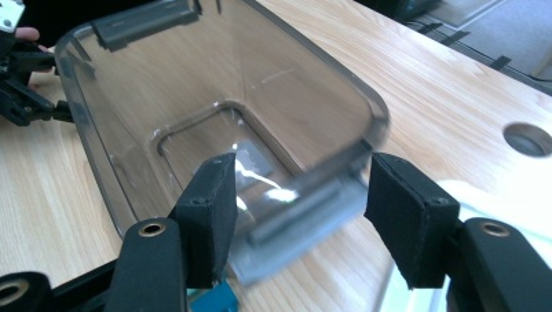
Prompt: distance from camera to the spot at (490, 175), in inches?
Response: Around 11.6 in

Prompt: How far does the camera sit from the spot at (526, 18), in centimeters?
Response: Around 159.3 cm

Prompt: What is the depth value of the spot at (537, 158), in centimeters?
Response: Around 30.4 cm

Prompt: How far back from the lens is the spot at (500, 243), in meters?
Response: Around 0.060 m

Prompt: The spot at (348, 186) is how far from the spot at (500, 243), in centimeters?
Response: Around 10.9 cm

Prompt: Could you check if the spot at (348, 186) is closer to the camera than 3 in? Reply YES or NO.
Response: NO

